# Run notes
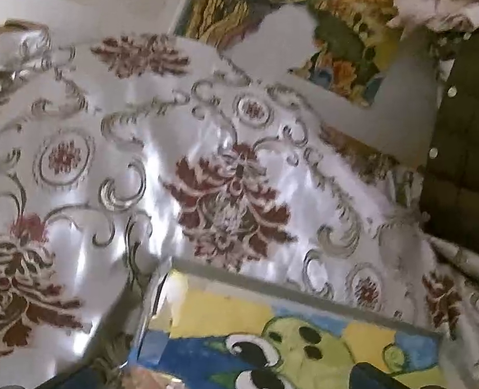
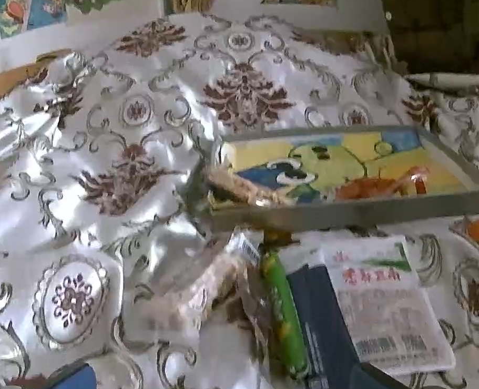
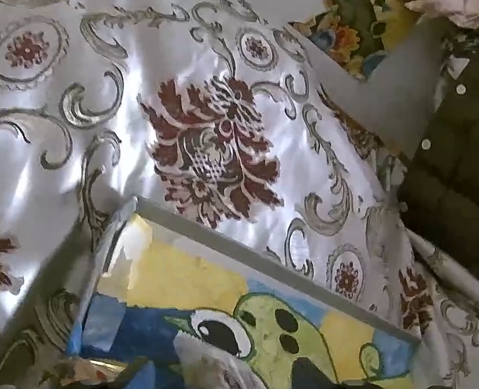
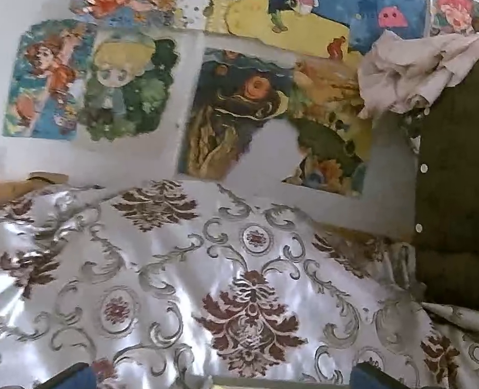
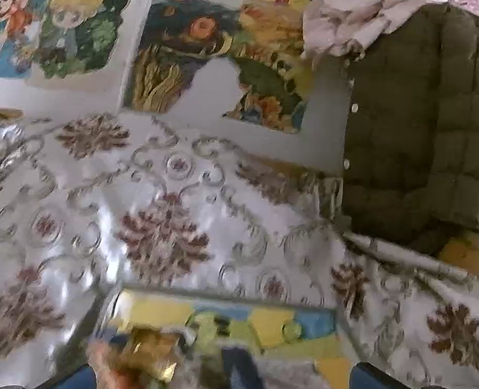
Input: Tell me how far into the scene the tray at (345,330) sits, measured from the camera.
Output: 55.4 centimetres
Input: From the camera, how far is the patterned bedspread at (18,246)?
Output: 53.8 centimetres
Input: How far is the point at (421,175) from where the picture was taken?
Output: 78.4 centimetres
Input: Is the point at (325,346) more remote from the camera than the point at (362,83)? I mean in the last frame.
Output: no
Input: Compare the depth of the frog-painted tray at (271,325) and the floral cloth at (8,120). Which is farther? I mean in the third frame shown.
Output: the frog-painted tray
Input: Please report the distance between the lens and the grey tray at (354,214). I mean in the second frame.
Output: 42.8 centimetres
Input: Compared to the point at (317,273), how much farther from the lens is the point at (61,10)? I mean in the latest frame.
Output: 31.3 centimetres
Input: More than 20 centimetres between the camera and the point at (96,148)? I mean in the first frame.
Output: yes
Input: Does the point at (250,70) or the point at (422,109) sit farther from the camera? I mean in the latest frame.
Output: the point at (250,70)
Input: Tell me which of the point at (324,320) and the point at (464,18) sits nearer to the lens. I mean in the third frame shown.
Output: the point at (324,320)
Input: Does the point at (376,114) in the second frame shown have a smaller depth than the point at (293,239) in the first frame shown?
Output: no
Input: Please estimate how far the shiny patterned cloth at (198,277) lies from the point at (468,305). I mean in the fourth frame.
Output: 56.4 centimetres
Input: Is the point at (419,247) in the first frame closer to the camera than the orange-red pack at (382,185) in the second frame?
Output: no
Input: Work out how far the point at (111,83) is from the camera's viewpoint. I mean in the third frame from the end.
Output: 31.3 centimetres
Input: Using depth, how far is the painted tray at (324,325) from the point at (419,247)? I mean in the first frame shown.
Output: 28.0 centimetres
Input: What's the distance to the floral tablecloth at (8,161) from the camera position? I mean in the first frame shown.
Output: 36.7 centimetres
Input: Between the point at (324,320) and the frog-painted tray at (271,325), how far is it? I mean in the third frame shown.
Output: 6.9 centimetres
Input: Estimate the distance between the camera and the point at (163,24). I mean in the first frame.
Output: 88.8 centimetres
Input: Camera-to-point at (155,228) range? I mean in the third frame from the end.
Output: 29.7 centimetres
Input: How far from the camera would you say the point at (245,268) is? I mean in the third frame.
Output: 33.1 centimetres
